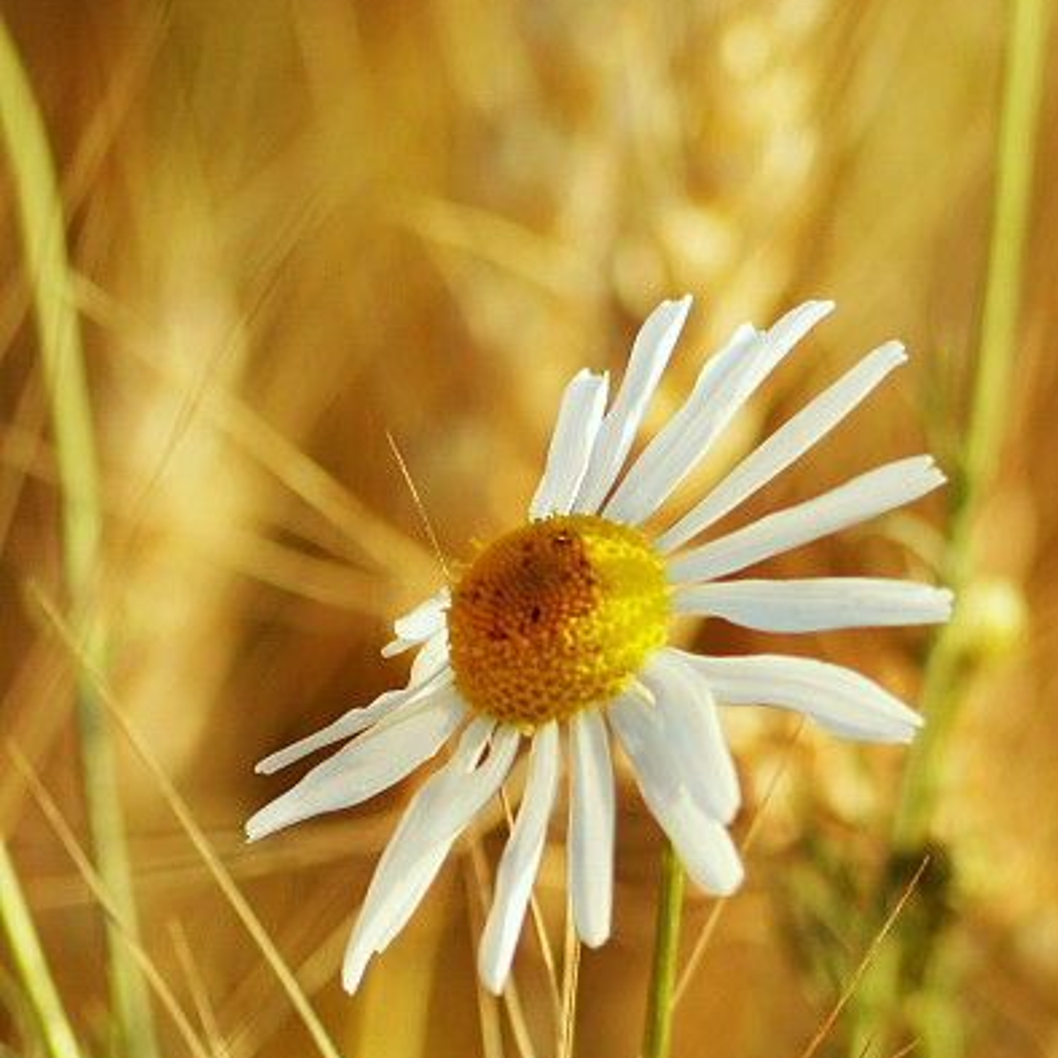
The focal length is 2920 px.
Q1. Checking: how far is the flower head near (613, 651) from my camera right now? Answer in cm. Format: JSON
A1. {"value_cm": 13.1}

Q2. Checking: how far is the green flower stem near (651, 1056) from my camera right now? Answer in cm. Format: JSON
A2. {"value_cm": 13.2}

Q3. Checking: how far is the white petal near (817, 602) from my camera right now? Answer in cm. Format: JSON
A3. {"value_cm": 12.3}

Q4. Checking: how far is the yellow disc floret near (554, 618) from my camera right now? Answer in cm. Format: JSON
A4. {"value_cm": 12.9}

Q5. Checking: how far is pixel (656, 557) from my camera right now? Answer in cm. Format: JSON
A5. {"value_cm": 13.4}

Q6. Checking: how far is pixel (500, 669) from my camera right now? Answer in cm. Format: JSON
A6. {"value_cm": 13.2}

